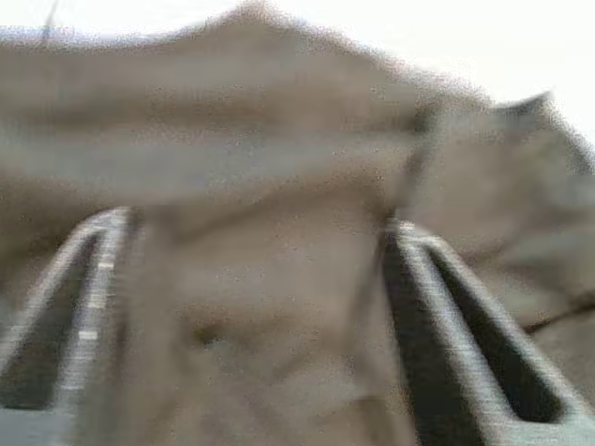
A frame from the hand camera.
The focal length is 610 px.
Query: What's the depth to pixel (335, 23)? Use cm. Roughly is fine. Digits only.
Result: 29
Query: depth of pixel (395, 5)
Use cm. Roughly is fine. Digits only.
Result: 32
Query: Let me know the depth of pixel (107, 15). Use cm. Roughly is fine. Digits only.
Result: 22
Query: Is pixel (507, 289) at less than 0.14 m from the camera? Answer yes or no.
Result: No
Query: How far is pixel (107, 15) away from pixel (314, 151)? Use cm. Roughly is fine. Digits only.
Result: 10
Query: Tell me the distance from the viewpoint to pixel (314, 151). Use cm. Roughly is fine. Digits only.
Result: 27
